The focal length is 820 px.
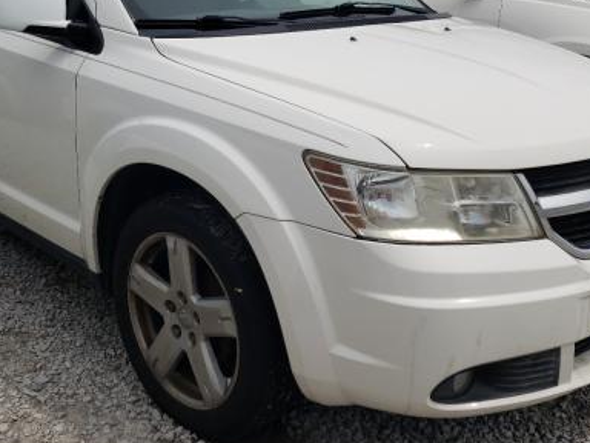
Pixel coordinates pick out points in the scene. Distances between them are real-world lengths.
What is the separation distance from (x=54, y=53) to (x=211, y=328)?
118cm

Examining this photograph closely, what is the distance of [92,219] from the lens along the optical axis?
280 cm

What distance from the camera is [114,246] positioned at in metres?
2.84

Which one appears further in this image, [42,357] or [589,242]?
[42,357]

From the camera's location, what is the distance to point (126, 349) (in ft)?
9.37

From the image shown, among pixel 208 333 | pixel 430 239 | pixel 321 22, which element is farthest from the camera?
pixel 321 22

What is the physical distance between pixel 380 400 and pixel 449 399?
0.58 feet

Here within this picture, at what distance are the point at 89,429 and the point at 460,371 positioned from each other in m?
1.27

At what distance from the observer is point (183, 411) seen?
2619 mm

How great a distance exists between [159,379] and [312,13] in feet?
4.65

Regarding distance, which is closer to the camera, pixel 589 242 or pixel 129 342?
pixel 589 242

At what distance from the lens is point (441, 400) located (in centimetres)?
214

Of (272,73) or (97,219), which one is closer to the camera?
(272,73)

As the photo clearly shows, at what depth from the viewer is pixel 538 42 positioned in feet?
10.8

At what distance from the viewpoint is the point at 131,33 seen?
266 cm

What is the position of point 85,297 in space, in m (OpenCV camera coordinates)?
(-0.92, 0.33, 3.63)

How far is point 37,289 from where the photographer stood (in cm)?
370

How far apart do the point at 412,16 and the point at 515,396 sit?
173 centimetres

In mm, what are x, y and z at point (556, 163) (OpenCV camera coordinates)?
(678, -151, 2152)

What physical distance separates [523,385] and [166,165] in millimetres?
1154

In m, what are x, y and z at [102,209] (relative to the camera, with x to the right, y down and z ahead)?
(-0.66, -0.04, 2.78)

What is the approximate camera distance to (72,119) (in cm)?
279

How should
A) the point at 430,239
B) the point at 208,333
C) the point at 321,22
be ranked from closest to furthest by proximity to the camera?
the point at 430,239 → the point at 208,333 → the point at 321,22
